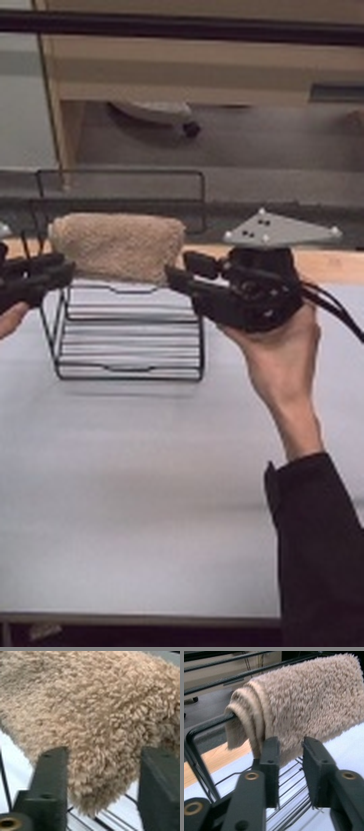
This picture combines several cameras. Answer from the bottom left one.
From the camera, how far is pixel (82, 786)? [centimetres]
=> I'd estimate 14.2 cm.
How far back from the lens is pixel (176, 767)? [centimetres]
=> Close to 9.0 cm.
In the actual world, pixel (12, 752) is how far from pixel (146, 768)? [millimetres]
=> Looks like 463 mm.
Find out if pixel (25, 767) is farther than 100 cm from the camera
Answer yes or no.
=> No.
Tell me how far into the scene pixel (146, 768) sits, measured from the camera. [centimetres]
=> Approximately 9.5 cm.
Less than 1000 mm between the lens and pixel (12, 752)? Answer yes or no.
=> Yes.
